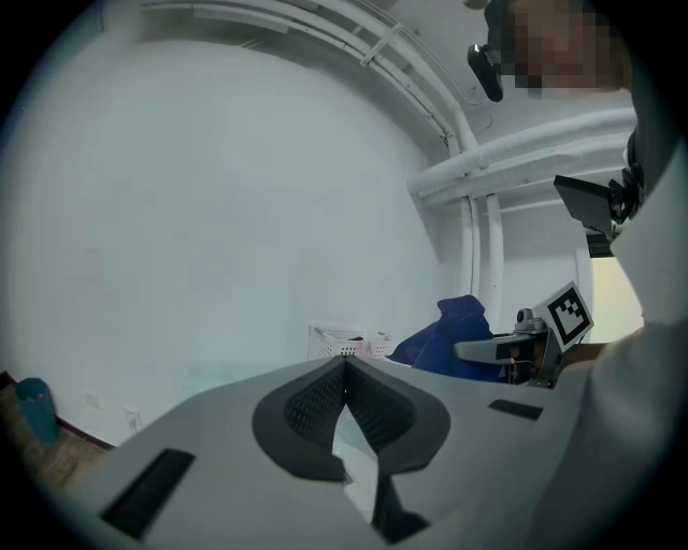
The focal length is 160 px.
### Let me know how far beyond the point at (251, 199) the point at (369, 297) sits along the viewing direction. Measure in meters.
0.308 m

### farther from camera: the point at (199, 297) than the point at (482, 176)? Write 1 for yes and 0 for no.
0

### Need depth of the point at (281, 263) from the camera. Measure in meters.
0.647 m

